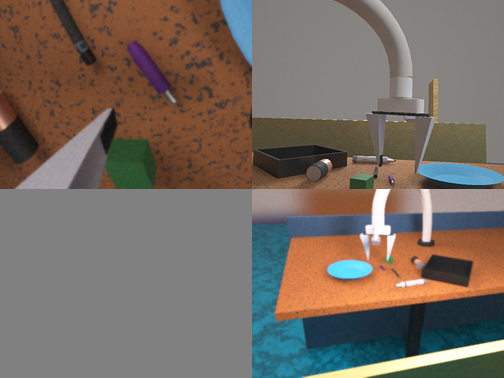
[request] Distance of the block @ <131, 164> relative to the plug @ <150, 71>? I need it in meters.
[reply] Best guess: 0.07 meters.
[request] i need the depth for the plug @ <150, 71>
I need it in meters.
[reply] About 0.12 meters from the camera.
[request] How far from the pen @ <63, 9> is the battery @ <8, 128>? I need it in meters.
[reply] Just about 0.12 meters.
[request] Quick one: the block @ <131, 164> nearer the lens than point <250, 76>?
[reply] No.
